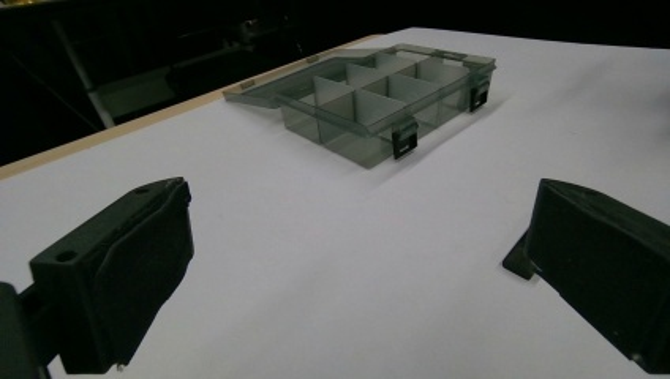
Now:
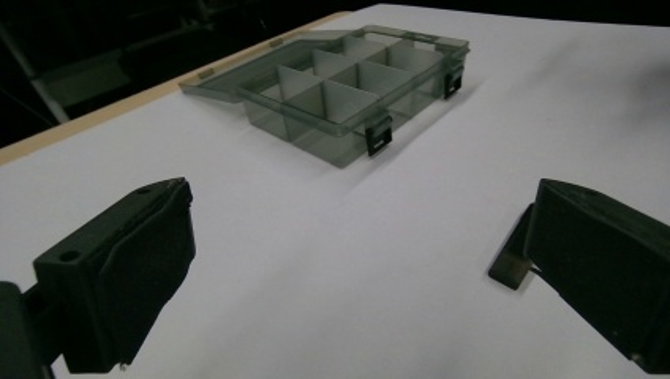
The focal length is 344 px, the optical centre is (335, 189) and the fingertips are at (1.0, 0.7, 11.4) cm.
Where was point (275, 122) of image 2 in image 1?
[310, 127]
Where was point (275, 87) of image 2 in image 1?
[310, 96]
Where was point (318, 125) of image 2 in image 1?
[348, 128]
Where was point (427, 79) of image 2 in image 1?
[453, 92]
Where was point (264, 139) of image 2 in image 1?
[297, 142]
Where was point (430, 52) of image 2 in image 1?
[457, 68]
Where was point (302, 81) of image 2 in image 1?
[336, 90]
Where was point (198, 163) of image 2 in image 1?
[231, 164]
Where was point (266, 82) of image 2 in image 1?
[302, 92]
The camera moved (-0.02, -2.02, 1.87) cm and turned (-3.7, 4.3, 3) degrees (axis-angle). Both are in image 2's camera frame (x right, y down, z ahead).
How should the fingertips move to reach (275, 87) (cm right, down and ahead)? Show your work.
Match in image 1: (310, 96)
Lens distortion: small
With the camera's turn undone = (310, 96) rotated by (3.7, -4.3, -3) degrees = (278, 73)
Parallax in y = 73 − 87 = -14 px
Pixels from centre = 73 − 189 = -116 px
Depth = (focal length × move down − pixels from centre × move ahead) ÷ parallax = (344 × (-2.02) − (-116) × 1.87) ÷ (-14) = (-694.88 − (-216.92)) ÷ (-14) = -477.96 ÷ (-14) = 34.1 cm
Right of the camera = (x − centre x) × depth ÷ focal length = (275 − 335) × 34.1 ÷ 344 = -5.9 cm
Down from the camera = (y − centre y) × depth ÷ focal length = (87 − 189) × 34.1 ÷ 344 = -10.1 cm
Offset = (right, down, depth) − fingertips = (-5.9, -10.1, 34.1) − (1.0, 0.7, 11.4) = (-6.9, -10.8, 22.7) cm
Would the fingertips close on that exact spot? no
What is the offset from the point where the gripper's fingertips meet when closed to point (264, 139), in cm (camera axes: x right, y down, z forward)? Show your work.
Match in image 1: (297, 142)
Lens distortion: small
With the camera's turn undone = (297, 142) rotated by (3.7, -4.3, -3) degrees = (267, 121)
Parallax in y = 121 − 139 = -18 px
Pixels from centre = 121 − 189 = -68 px
Depth = (focal length × move down − pixels from centre × move ahead) ÷ parallax = (344 × (-2.02) − (-68) × 1.87) ÷ (-18) = (-694.88 − (-127.16)) ÷ (-18) = -567.72 ÷ (-18) = 31.5 cm
Right of the camera = (x − centre x) × depth ÷ focal length = (264 − 335) × 31.5 ÷ 344 = -6.5 cm
Down from the camera = (y − centre y) × depth ÷ focal length = (139 − 189) × 31.5 ÷ 344 = -4.6 cm
Offset = (right, down, depth) − fingertips = (-6.5, -4.6, 31.5) − (1.0, 0.7, 11.4) = (-7.5, -5.3, 20.1) cm
Would the fingertips close on that exact spot? no
